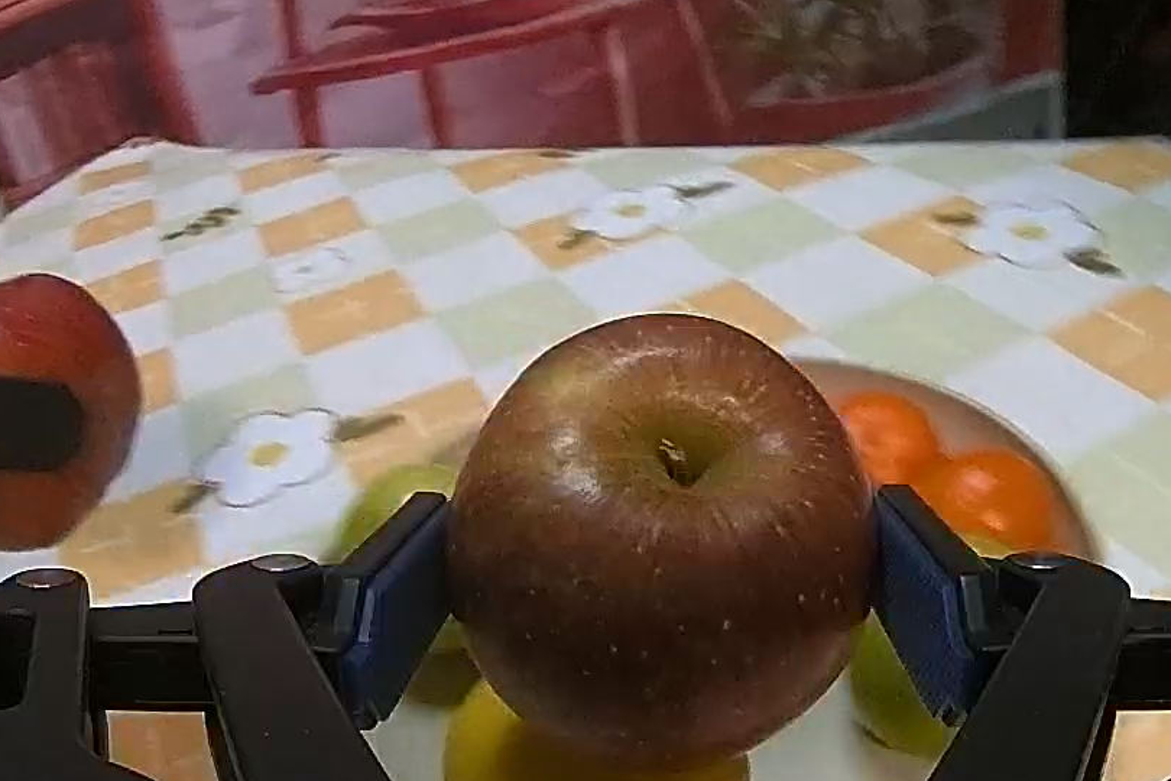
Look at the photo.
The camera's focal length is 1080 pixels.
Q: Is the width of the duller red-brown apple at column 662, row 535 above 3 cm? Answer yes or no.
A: yes
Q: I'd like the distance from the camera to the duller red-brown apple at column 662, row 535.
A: 11.8 cm
